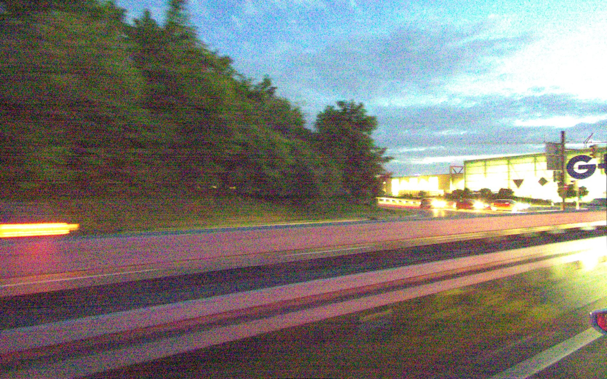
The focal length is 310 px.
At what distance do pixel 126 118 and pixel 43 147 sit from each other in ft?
12.8

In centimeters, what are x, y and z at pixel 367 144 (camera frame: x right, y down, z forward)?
(643, -478, 3243)

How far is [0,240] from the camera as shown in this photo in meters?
6.60

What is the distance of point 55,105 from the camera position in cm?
1506

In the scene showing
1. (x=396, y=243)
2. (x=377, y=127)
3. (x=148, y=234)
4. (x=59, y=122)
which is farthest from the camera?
(x=377, y=127)

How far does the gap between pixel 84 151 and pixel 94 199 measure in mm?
2480

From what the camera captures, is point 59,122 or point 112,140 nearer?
point 112,140

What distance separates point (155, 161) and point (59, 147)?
439cm

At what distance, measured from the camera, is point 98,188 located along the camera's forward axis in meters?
17.2

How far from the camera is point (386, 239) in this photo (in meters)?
3.11

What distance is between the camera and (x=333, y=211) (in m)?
25.0

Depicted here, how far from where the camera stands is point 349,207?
2776 cm

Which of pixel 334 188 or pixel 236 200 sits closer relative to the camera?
pixel 236 200

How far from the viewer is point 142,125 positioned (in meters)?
17.8

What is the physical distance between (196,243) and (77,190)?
34.4ft

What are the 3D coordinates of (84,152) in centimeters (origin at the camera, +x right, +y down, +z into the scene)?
(-1169, -199, 1647)

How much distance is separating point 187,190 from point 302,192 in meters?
8.04

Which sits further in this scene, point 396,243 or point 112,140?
point 112,140

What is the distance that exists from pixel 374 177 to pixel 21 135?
88.9ft

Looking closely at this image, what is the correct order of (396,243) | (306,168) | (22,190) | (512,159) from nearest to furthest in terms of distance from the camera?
(396,243) < (22,190) < (306,168) < (512,159)

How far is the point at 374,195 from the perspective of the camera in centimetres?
3316

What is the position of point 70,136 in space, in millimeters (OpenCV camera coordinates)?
(-12817, -2880, 16973)

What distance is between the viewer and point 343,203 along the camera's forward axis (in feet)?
89.8
